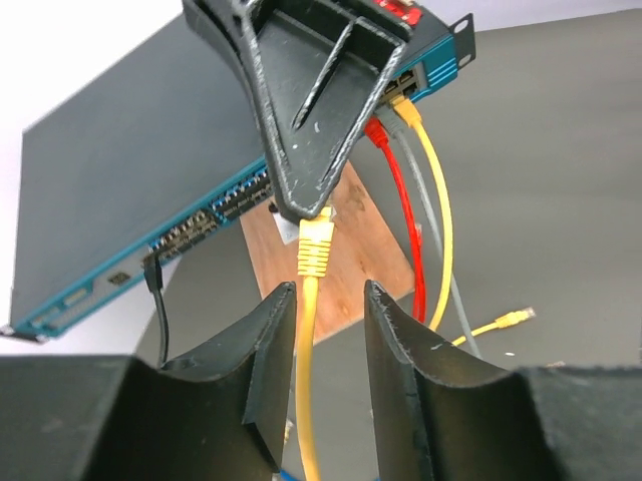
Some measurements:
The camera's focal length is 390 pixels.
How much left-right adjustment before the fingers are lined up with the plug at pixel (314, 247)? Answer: In the left-right direction, the plug at pixel (314, 247) is displaced from the claw by 0.006 m left.
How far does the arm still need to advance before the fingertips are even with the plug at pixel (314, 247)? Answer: In the gripper's forward direction, the gap from the tips to the plug at pixel (314, 247) measures 0.016 m.
